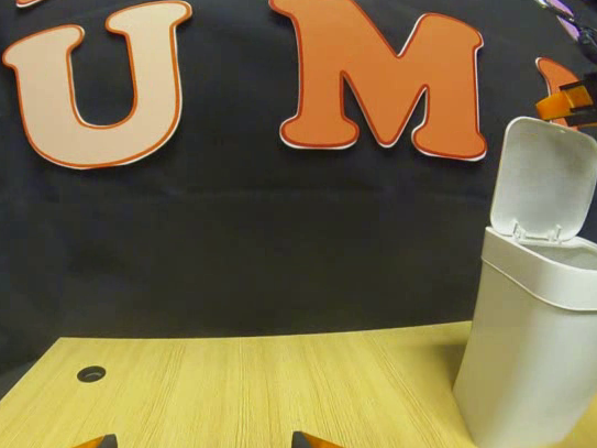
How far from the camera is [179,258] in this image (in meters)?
0.52

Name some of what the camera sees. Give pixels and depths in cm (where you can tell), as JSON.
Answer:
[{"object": "wooden table", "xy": [203, 382], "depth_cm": 48.0}, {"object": "white garbage bin", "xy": [544, 349]}]

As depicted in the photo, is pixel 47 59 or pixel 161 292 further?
pixel 161 292

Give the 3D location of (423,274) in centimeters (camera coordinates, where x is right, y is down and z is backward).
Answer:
(23.5, 9.3, -61.8)

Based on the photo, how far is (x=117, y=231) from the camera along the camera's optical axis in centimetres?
48.6

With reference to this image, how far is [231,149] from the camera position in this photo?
1.575 ft

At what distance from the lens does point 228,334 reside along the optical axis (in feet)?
1.95

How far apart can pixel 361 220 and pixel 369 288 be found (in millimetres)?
146

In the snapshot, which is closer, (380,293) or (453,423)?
(453,423)

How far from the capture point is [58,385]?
0.42 m

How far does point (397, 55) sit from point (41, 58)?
51.7cm

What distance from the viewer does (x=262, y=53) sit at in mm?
442

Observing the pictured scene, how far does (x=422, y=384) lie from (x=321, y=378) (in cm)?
17.6

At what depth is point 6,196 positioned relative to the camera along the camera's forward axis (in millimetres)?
411

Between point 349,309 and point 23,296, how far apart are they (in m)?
0.59

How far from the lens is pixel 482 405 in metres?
0.38

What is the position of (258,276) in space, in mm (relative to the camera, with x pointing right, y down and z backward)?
(-63, 97, -562)
